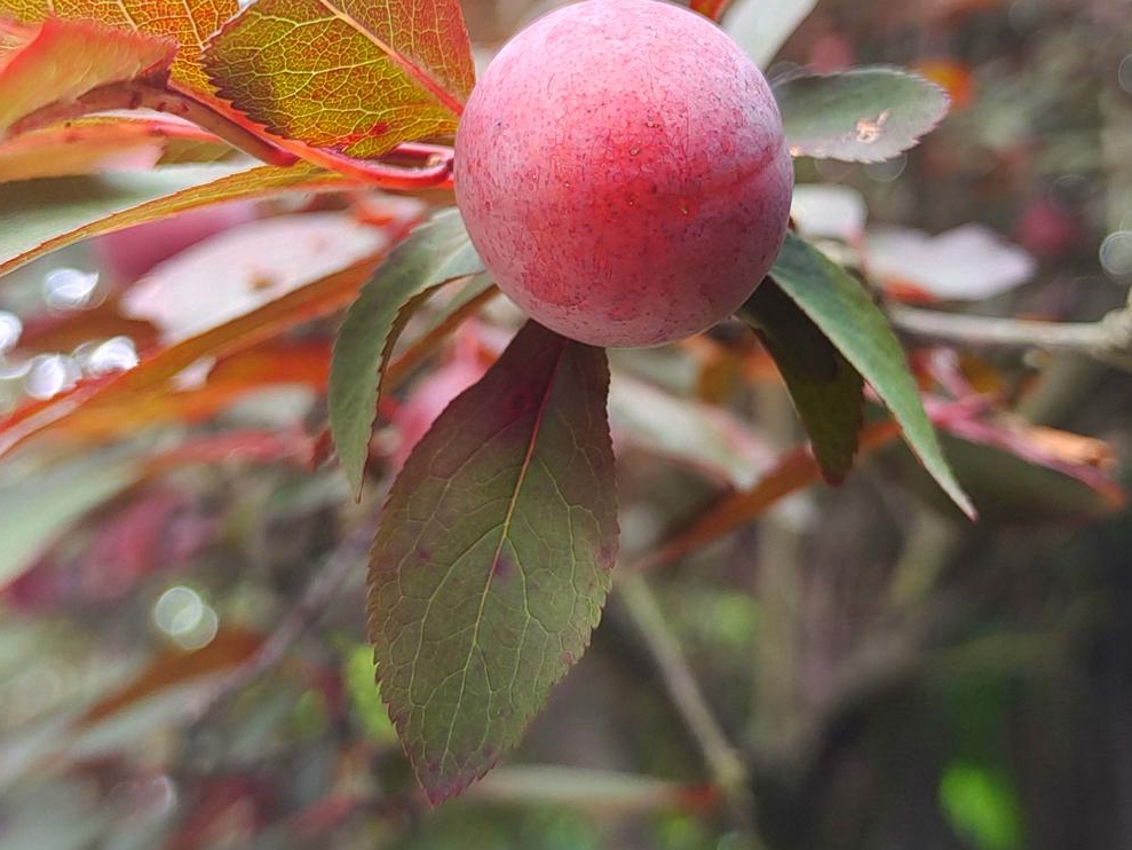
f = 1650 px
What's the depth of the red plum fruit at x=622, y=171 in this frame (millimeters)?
121 millimeters
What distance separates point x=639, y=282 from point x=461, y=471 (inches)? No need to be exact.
1 inch
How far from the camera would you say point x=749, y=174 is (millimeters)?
125 millimeters
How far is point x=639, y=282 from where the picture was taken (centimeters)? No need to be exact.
12 centimeters
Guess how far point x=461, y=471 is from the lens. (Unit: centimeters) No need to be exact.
14 centimeters
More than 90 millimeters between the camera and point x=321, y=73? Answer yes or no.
yes
